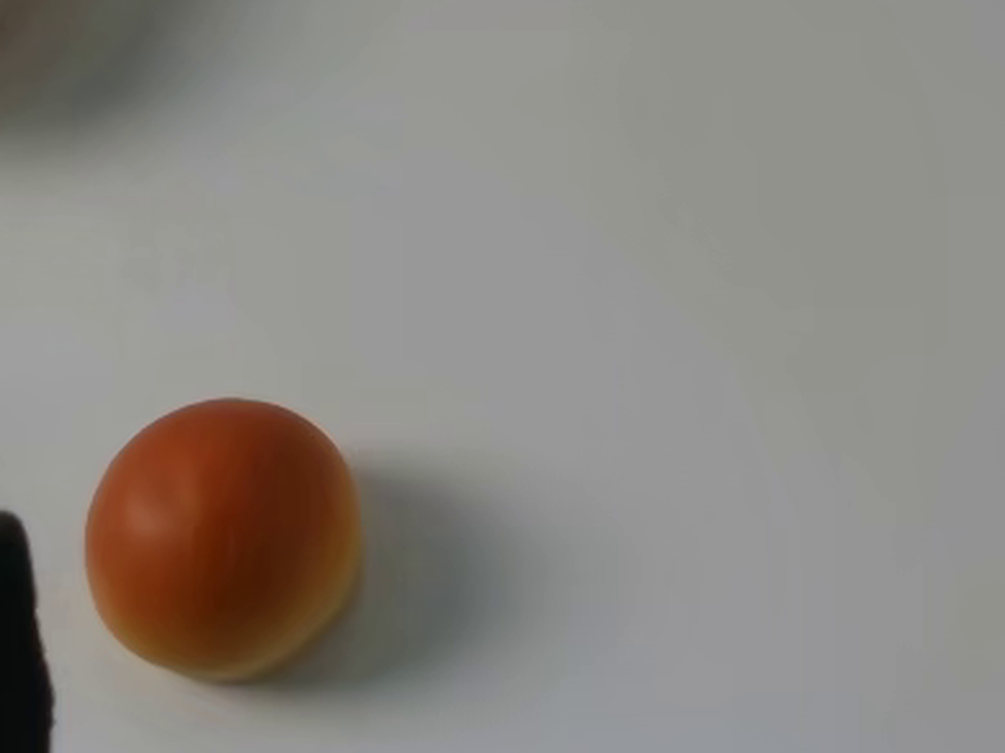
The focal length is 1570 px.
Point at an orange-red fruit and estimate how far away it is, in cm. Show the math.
Pixel: (225, 517)
Endpoints: (222, 400), (222, 679)
Span in the image = 679 - 400 = 279 px
Actual span: about 6.2 cm
Distance = focal length * actual span / span in the image = 1570 * 6.2 / 279 = 34.9 cm
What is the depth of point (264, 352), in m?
0.453
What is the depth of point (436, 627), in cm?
39.8
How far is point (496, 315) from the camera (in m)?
0.460
